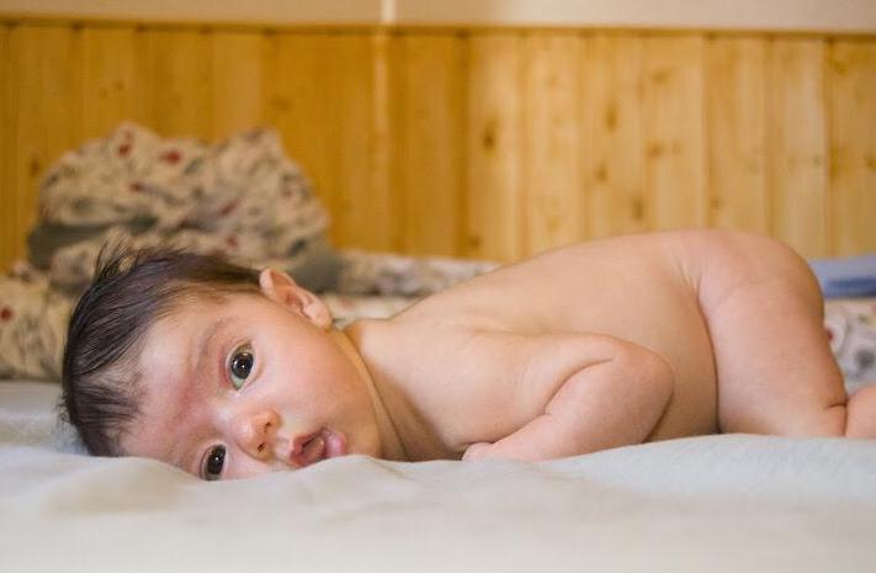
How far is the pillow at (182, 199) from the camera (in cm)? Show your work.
Opposite edges: (27, 236), (327, 230)
Real span ≈ 27.8 cm
Span in the image = sqrt((327 - 27)^2 + (236 - 230)^2) = 300 px
Focal length ≈ 1910 px
Distance = focal length * real span / span in the image = 1910 * 27.8 / 300 = 177.0 cm
